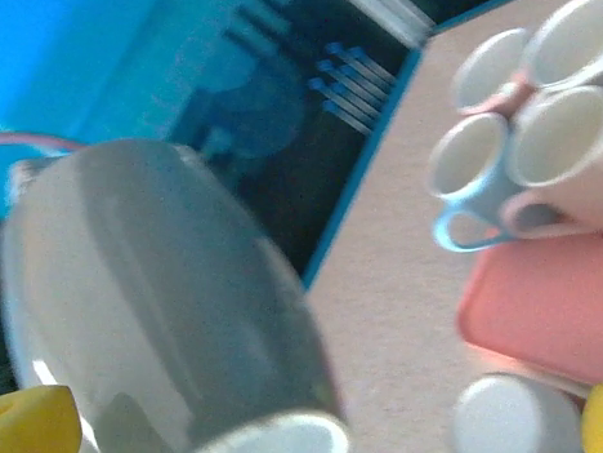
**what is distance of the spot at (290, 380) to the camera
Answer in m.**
about 0.107m

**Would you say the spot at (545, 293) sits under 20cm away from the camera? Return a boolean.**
false

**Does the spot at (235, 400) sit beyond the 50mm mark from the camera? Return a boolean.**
true

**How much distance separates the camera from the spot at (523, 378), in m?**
about 0.288m

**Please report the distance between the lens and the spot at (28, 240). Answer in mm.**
about 134mm

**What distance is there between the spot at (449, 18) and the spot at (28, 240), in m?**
about 0.886m

